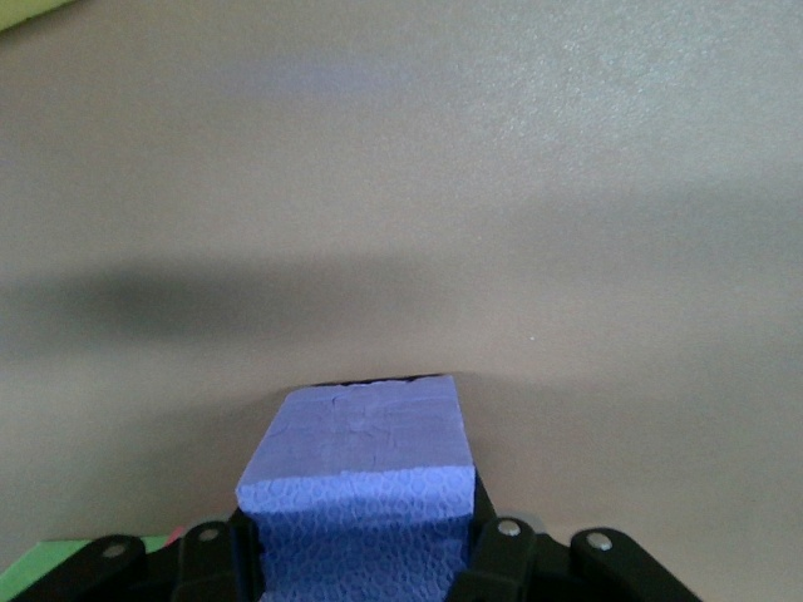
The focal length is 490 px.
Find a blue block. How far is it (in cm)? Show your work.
Position in the image: (355, 488)
Edges: (237, 489), (473, 489)
Apparent size = 473 − 237 = 236 px
Actual size ≈ 5.6 cm
Depth = focal length × actual size ÷ apparent size = 490 × 5.6 ÷ 236 = 11.6 cm
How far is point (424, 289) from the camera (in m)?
0.174
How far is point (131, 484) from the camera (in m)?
0.195
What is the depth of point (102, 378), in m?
0.185
